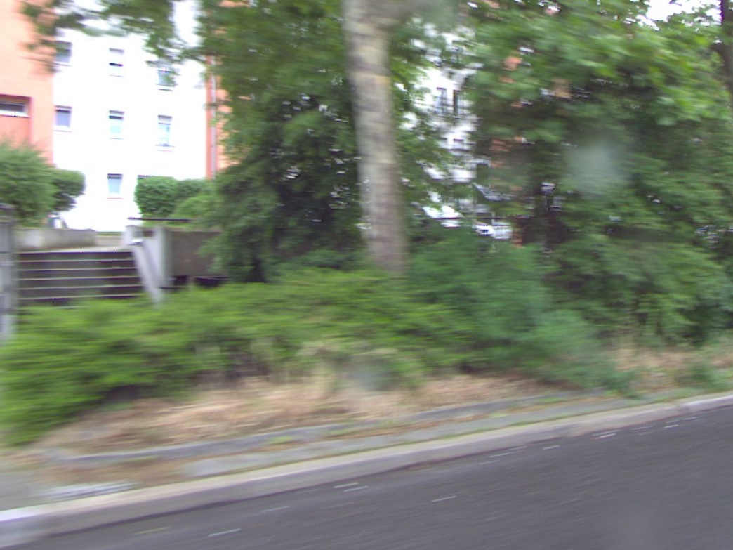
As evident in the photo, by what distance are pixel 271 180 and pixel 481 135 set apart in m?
7.76

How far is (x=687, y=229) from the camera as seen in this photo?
777cm

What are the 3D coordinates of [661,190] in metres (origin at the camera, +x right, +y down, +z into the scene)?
(3.13, -0.87, 7.25)

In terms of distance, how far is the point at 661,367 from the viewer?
22.7 feet

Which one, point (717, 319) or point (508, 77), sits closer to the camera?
point (508, 77)

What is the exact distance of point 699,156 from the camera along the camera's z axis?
24.8 ft

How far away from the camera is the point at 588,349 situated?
21.6ft

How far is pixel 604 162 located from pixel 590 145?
446mm

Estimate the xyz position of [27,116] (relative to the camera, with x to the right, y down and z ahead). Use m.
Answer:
(-13.69, -6.17, 27.77)

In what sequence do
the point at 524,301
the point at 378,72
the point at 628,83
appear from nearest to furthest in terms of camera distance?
1. the point at 524,301
2. the point at 378,72
3. the point at 628,83

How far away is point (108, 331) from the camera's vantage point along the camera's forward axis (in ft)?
15.8

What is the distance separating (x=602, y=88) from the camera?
6614 millimetres

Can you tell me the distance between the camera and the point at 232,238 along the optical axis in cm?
1408

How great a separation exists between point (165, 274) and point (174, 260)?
10.4 ft

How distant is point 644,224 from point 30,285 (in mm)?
11899

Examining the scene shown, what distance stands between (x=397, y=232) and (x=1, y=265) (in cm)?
734

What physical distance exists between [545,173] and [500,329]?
1719 millimetres

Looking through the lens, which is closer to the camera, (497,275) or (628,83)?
(497,275)

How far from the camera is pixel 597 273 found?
7729mm

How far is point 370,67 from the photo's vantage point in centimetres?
651

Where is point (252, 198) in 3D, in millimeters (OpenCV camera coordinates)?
(-2410, -1556, 14587)

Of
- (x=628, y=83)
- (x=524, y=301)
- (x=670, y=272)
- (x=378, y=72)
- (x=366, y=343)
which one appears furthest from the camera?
(x=670, y=272)
